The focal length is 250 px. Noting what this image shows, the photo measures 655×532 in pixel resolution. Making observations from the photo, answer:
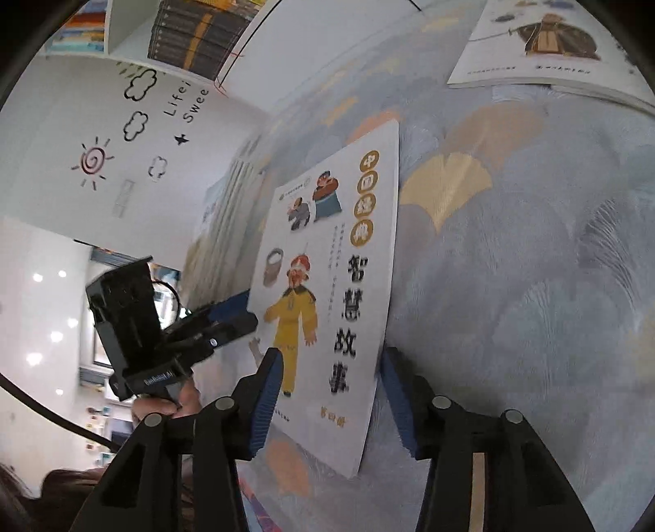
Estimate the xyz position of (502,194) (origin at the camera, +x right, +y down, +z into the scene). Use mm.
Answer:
(76, -42, 87)

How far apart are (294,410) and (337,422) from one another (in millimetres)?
42

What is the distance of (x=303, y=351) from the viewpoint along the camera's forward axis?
0.16 metres

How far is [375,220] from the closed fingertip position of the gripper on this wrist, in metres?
0.08

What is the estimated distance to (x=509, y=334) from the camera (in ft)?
0.24

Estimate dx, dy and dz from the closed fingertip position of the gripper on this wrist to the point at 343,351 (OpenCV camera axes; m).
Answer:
(0.007, -0.003, 0.006)

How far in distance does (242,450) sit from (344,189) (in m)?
0.17

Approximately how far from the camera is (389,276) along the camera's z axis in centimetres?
12.5

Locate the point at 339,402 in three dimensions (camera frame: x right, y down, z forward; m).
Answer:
(0.005, 0.061, 0.128)

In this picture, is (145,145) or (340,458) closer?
(340,458)

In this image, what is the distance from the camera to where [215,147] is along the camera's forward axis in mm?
1429

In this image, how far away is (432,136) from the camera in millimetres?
127

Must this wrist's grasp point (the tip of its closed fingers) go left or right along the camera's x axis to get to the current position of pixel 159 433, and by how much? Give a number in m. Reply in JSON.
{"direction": "left", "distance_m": 0.054}

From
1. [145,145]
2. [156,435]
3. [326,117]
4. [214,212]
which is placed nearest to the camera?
[156,435]

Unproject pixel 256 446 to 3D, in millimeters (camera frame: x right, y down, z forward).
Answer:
(-23, 49, 66)

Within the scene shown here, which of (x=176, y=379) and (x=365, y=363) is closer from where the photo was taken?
(x=365, y=363)

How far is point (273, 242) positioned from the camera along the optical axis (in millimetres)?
237

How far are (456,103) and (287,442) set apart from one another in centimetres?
25.7

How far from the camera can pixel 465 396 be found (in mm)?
79

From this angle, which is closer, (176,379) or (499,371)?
(499,371)

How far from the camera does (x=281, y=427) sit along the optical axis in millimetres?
163

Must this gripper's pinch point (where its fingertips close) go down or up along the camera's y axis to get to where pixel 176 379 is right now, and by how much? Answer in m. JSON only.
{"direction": "down", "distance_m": 0.030}

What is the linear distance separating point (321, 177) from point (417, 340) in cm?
16.4

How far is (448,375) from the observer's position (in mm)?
87

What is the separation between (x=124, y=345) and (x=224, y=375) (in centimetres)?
12.9

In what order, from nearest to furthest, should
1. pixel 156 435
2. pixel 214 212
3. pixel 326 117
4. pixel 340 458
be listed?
pixel 156 435 → pixel 340 458 → pixel 326 117 → pixel 214 212

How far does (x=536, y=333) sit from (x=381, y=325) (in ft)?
0.24
